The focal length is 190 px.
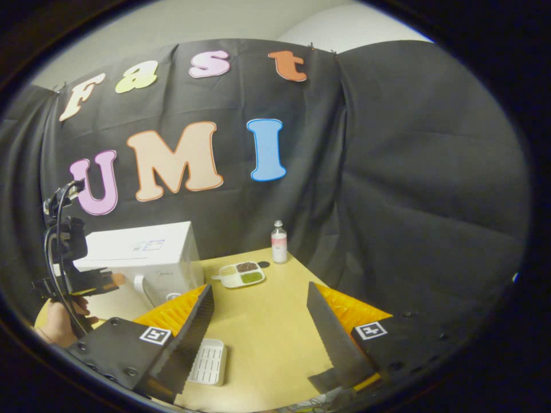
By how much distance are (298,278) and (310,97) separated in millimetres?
913

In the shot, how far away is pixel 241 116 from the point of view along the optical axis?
0.652 m

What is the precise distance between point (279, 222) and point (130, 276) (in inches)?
21.06

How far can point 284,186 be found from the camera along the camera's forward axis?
79.8 cm

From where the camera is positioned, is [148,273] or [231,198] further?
[231,198]

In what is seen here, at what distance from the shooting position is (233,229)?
30.00 inches

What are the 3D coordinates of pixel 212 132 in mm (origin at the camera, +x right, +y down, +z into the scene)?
(-237, -332, 628)

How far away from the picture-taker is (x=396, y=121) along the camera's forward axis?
22.66 inches

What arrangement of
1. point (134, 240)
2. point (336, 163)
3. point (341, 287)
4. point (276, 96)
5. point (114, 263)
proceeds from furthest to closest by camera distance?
point (341, 287), point (336, 163), point (276, 96), point (134, 240), point (114, 263)

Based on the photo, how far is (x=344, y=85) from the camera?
74.3 cm

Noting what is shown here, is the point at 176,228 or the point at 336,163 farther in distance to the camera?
the point at 336,163

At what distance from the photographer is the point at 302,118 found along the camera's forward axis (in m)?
0.752

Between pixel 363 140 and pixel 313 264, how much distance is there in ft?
2.583

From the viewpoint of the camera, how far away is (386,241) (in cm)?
71.4

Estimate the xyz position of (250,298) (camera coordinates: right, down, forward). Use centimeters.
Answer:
(-7.1, 32.5, 49.9)

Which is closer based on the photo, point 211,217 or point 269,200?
point 211,217

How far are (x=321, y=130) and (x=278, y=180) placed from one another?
350mm

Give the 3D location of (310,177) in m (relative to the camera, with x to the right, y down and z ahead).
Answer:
(0.165, -0.152, 0.828)

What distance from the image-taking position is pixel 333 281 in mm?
990

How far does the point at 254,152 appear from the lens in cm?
71.3

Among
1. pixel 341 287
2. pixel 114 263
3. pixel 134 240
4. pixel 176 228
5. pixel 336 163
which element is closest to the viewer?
pixel 114 263

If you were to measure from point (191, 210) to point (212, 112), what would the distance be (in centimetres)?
46.6

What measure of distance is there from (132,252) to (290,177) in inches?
26.76
